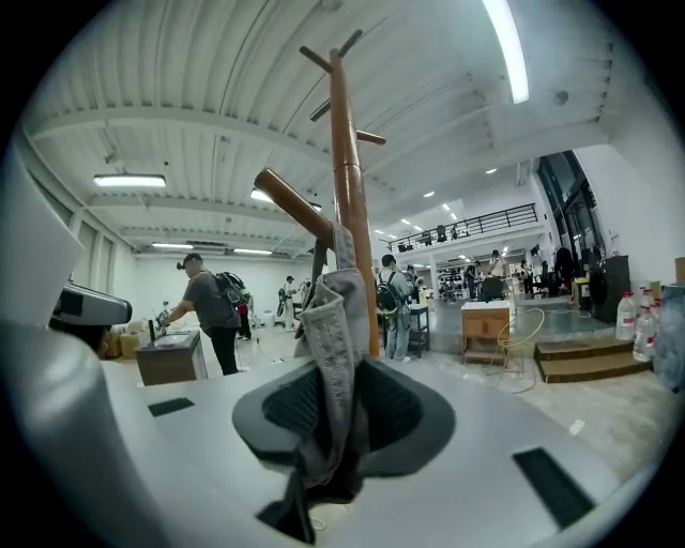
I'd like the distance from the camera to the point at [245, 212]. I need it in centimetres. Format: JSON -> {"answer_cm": 295}
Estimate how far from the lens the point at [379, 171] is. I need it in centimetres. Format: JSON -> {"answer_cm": 239}
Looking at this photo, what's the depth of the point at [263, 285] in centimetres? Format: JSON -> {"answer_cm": 473}
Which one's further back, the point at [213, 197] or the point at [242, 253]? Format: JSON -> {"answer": "point at [242, 253]"}
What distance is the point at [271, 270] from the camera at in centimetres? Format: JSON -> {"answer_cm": 482}
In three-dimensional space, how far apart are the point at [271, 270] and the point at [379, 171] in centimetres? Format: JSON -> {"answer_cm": 409}
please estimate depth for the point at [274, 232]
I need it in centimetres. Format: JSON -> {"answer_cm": 443}
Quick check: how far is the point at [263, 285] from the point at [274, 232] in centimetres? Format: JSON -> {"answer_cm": 165}
